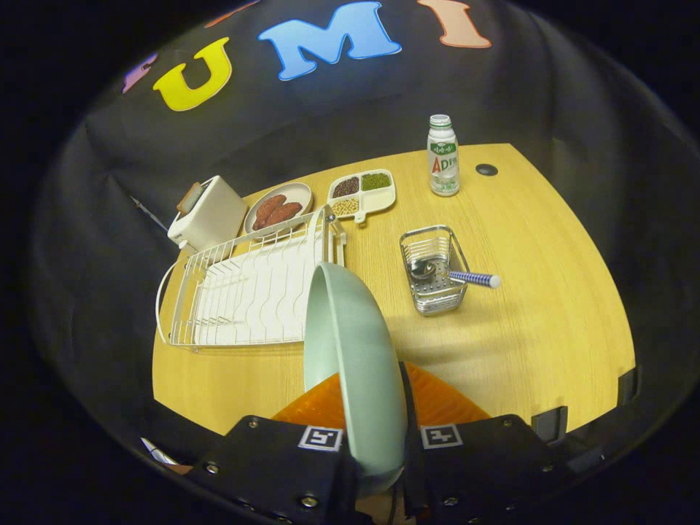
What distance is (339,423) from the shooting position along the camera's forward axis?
0.073m

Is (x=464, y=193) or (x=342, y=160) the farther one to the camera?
(x=342, y=160)

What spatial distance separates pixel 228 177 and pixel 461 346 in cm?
88.6

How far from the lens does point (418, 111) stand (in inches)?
21.92

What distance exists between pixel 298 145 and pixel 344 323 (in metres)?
0.741

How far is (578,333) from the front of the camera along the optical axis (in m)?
0.210

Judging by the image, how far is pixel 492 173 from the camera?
17.84 inches

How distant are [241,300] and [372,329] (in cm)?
43.5

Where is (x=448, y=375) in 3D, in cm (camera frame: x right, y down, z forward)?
(12.8, 17.4, 26.7)

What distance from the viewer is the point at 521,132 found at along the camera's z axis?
53.8 centimetres

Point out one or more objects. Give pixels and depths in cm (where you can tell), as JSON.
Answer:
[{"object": "white wire dish rack", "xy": [246, 292]}, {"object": "small metal wire basket", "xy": [434, 271]}, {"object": "white toaster", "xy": [208, 214], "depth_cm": 49.5}, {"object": "pale green plate", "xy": [349, 350], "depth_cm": 9.1}, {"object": "wooden table", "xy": [552, 321], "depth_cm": 24.3}, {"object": "white bottle", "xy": [442, 156], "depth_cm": 36.6}]

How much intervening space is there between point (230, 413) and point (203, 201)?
535mm

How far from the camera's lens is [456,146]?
352 millimetres

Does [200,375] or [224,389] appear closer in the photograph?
[224,389]

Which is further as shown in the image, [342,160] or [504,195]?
[342,160]

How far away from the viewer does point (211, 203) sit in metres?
0.506

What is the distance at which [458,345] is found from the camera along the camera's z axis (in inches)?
11.26

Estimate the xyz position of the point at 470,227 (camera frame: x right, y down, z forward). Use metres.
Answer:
(0.217, -0.075, 0.392)
